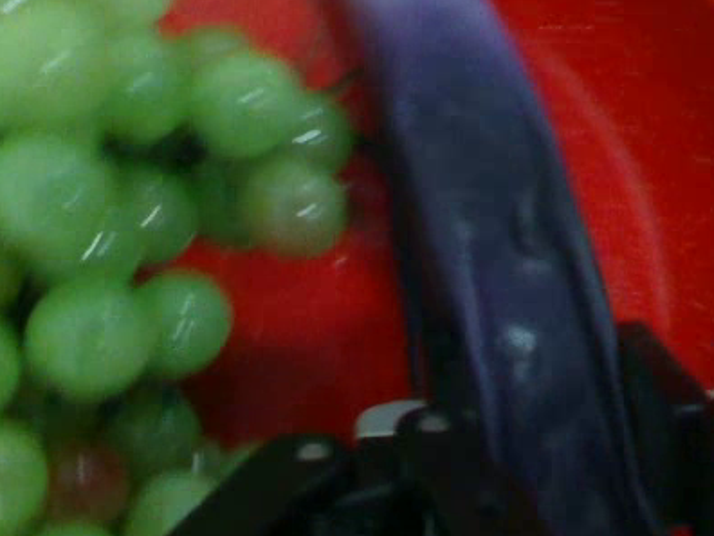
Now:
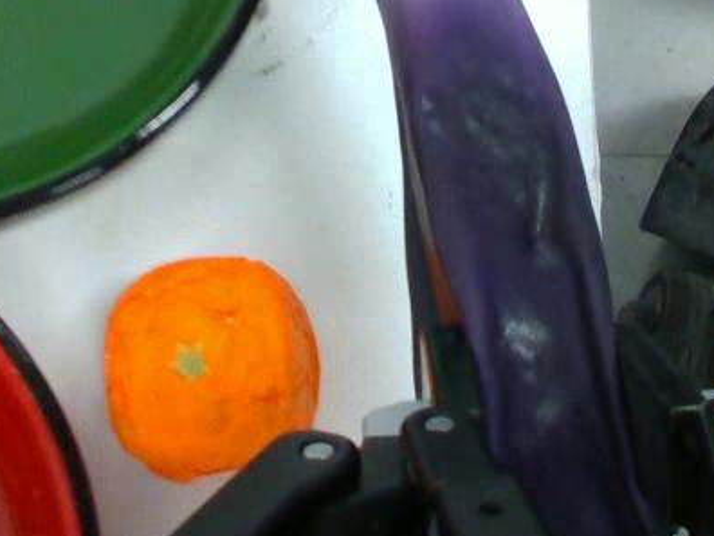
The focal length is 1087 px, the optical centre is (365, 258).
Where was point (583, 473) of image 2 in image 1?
moved
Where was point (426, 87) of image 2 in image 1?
moved
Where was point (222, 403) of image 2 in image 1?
out of view
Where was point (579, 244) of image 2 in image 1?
moved
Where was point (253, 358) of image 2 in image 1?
out of view
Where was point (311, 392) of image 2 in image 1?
out of view
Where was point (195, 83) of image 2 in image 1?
out of view
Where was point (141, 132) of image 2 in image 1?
out of view
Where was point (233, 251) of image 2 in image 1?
out of view
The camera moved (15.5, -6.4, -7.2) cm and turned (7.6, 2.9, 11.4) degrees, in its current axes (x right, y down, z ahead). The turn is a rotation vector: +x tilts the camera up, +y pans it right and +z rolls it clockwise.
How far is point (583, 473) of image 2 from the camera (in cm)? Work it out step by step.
In image 1: it moved, so can't triangulate
Estimated depth ~ 16.9 cm
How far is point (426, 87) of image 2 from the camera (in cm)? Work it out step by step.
In image 1: it moved, so can't triangulate
Estimated depth ~ 18.9 cm
